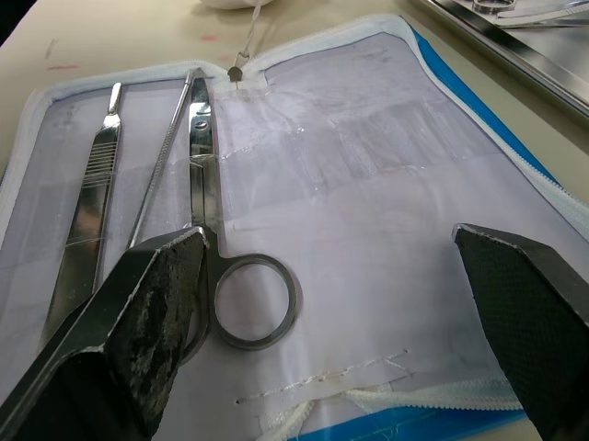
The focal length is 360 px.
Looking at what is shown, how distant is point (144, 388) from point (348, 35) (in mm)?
160

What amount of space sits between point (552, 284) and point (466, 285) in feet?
0.095

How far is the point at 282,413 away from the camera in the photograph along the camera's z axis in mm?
78

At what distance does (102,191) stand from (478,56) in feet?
0.541

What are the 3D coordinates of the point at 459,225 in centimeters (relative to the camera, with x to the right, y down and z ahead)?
(4.3, 0.2, 9.3)

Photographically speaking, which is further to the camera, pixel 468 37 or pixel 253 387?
pixel 468 37

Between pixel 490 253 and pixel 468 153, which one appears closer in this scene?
pixel 490 253

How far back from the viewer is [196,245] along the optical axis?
99mm

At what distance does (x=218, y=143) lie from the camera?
0.428 feet

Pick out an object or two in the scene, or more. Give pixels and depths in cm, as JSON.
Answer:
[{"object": "flat ridged handle", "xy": [93, 185], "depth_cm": 12.2}]

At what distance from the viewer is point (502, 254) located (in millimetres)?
80

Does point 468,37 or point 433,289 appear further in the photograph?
point 468,37

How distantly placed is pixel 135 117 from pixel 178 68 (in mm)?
34

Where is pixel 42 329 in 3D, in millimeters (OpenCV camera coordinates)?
(-64, 29, 91)

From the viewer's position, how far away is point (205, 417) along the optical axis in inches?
3.03

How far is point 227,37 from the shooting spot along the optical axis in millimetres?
192

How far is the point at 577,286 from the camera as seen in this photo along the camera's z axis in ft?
0.205

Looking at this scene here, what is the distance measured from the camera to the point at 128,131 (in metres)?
0.141
